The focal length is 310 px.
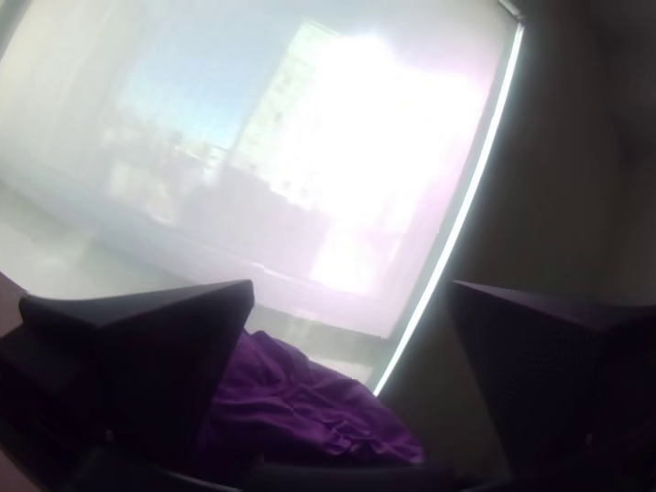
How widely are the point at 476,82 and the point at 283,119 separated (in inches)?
20.21

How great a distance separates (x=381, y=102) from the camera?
0.63 metres

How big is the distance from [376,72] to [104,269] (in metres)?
0.74

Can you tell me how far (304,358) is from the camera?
37.0 centimetres

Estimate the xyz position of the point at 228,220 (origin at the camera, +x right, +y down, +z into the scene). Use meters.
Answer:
(-0.203, -0.047, 0.612)

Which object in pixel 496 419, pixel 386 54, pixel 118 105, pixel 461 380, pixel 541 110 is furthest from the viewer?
pixel 461 380

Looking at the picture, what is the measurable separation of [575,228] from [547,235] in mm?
209

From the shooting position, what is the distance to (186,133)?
1.786 ft

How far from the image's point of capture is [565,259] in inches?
37.67

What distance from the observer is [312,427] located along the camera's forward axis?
0.887 ft

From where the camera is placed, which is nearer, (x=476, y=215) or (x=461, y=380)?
(x=476, y=215)

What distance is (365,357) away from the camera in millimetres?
793

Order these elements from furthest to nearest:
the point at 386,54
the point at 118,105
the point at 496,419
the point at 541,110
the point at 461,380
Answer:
the point at 461,380, the point at 541,110, the point at 386,54, the point at 118,105, the point at 496,419

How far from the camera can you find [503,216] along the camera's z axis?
801 millimetres

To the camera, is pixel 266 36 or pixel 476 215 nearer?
pixel 266 36

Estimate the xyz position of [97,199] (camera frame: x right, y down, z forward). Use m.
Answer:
(-0.486, -0.080, 0.520)

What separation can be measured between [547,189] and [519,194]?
15.0cm

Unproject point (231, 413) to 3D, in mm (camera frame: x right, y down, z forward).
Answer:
(-85, 147, 236)

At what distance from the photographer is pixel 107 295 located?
56.2 cm

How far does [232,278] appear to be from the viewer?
644 mm

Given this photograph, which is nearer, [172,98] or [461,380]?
[172,98]

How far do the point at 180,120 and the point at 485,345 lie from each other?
2.062 feet

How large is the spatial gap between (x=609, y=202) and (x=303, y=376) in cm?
148.9
